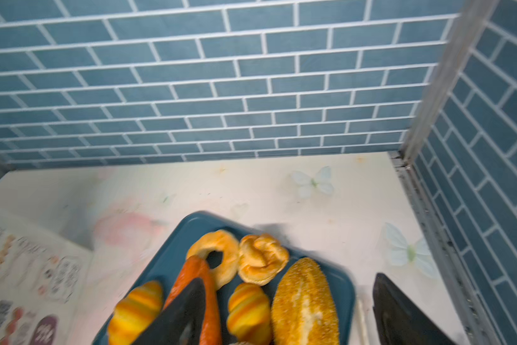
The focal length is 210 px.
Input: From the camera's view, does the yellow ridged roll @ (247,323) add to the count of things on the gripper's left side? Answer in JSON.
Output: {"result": "yes"}
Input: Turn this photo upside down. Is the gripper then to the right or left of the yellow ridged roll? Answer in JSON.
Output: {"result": "left"}
